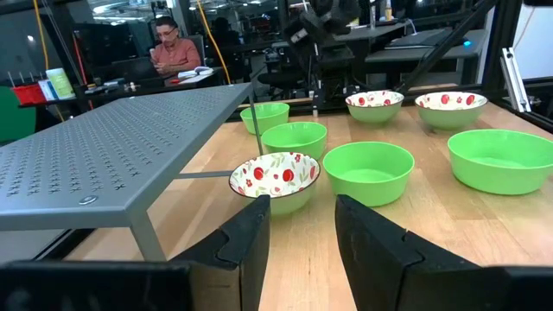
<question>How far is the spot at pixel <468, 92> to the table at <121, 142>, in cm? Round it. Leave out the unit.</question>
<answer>78</answer>
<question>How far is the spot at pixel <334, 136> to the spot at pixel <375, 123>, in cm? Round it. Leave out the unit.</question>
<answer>10</answer>
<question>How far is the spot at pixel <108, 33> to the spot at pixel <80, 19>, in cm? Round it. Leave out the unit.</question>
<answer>23</answer>
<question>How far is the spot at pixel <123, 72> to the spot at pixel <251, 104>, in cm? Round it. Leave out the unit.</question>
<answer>201</answer>
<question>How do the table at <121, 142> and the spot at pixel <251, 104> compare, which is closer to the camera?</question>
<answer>table at <121, 142></answer>
